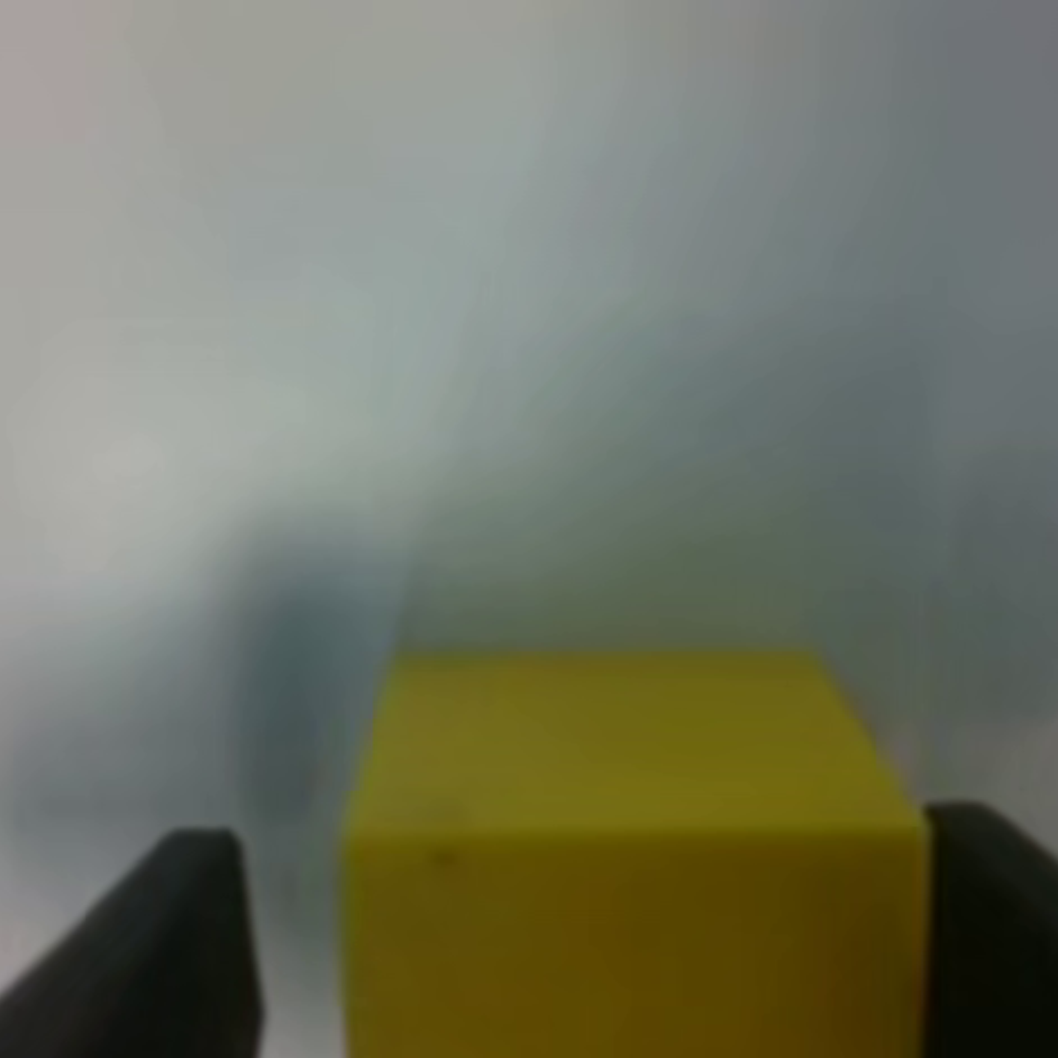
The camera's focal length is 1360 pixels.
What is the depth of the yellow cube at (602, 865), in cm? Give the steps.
Real size: about 3.8 cm
Edges: (347, 865), (926, 865)
Size in the image = 926 - 347 = 579 px
Depth = focal length * real size / size in the image = 1360 * 3.8 / 579 = 8.9 cm
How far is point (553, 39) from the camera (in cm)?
11.5
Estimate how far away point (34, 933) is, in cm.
13.1
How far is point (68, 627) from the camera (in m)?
0.125
